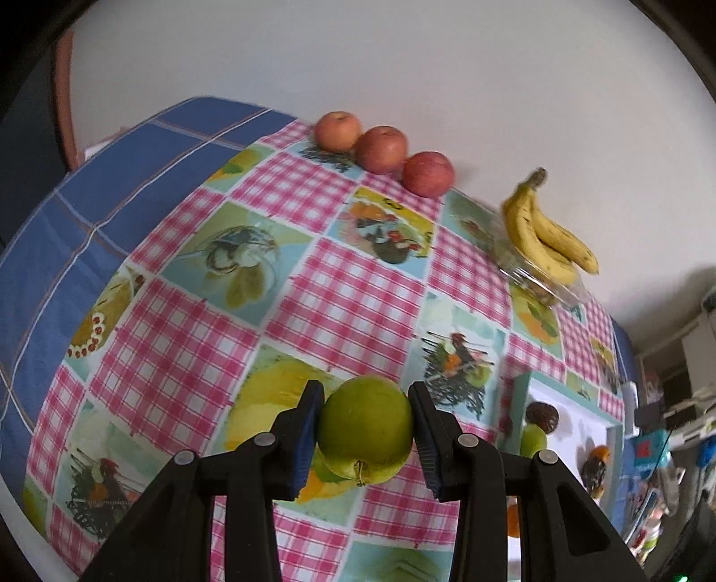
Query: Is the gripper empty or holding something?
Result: Holding something
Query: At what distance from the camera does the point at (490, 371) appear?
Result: 26.1 cm.
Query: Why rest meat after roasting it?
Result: Resting lets the juices settle back through the meat, so less runs out when it is carved.
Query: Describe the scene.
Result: A black two-fingered gripper holds a green fruit above a table covered with a pink checked, fruit-patterned cloth. Three reddish apples sit along the far edge, with bananas in a clear plastic container to their right. A light-coloured bin with a few more items in it is at the lower right.
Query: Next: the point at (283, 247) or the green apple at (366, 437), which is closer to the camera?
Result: The green apple at (366, 437).
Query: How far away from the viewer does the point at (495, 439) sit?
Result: 22.6 cm.
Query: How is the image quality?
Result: The table is fairly clear, though the image is a bit soft and its corners are dark.
